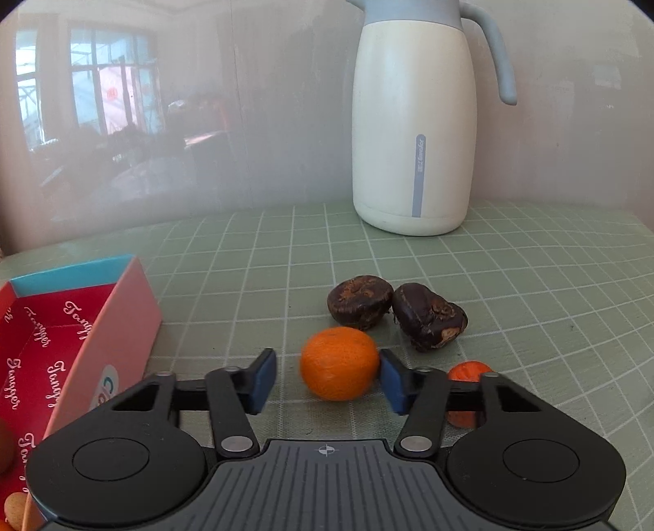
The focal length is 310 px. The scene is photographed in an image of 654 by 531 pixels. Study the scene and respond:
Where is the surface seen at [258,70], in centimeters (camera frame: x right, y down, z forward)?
(-8.3, -25.2, 29.6)

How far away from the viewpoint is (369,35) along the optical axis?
0.677 ft

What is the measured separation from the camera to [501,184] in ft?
1.224

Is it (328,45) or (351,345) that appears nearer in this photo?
(351,345)

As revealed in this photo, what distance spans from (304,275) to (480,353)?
14.5 cm

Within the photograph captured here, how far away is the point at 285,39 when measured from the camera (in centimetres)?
27.4

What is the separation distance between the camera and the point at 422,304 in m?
0.164

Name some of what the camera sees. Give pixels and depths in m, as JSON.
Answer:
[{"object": "white thermos jug", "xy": [413, 135], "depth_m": 0.231}, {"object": "tangerine", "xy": [339, 362], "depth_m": 0.134}]

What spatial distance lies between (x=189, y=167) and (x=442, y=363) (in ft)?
1.224

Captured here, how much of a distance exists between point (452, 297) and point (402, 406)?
13.8 cm

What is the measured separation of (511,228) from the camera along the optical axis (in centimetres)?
29.7

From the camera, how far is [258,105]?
12.64 inches

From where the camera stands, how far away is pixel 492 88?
0.299 m

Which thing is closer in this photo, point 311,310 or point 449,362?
point 449,362

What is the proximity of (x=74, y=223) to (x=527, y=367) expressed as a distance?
0.612m

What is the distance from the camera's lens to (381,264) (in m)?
0.253

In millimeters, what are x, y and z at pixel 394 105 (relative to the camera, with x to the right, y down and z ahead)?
(57, -150, 225)

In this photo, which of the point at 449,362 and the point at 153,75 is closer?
the point at 449,362
